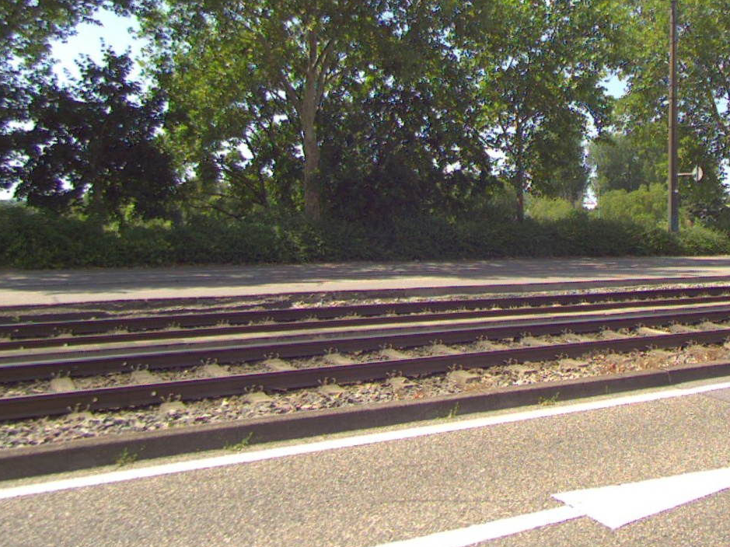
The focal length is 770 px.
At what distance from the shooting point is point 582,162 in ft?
100

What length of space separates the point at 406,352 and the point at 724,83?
103 ft

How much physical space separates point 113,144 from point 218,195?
11.3 metres

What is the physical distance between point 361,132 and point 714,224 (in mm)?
19012

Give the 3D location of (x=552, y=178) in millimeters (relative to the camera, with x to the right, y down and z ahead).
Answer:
(7852, -3792, 31189)

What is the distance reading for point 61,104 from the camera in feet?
75.5

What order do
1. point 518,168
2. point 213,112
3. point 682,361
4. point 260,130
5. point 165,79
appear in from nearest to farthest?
1. point 682,361
2. point 165,79
3. point 213,112
4. point 518,168
5. point 260,130

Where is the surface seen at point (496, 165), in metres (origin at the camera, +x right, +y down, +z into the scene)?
(5.70, -4.51, 32.59)

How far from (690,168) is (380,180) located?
14.4 metres

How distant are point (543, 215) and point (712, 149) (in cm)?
1622

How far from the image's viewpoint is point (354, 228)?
87.3 ft

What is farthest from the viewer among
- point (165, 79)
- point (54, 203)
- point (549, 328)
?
point (165, 79)

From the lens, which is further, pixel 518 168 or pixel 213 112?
pixel 518 168

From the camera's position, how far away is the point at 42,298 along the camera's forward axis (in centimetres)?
1269

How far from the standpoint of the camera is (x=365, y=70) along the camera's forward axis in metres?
39.0

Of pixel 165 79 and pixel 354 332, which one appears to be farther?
pixel 165 79

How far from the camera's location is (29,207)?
22.7m

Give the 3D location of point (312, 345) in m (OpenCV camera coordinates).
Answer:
(-0.56, 0.75, 8.54)

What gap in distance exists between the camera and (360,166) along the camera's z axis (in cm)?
2725

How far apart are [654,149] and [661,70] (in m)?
4.89

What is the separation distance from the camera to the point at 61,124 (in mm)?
24164

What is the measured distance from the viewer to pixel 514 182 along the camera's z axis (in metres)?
31.8

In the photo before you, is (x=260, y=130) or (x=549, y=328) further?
(x=260, y=130)
